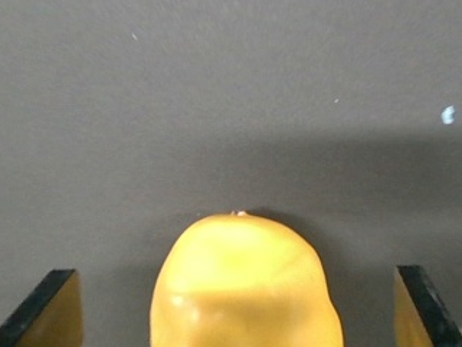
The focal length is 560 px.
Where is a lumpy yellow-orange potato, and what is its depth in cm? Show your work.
Location: (246, 327)
Opposite edges: (150, 323), (340, 323)
Apparent size = 340 - 150 = 190 px
Actual size ≈ 6.3 cm
Distance = focal length · actual size / apparent size = 560 · 6.3 / 190 = 18.6 cm
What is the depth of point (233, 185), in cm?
21.9
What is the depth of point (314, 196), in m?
0.218
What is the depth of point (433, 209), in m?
0.217
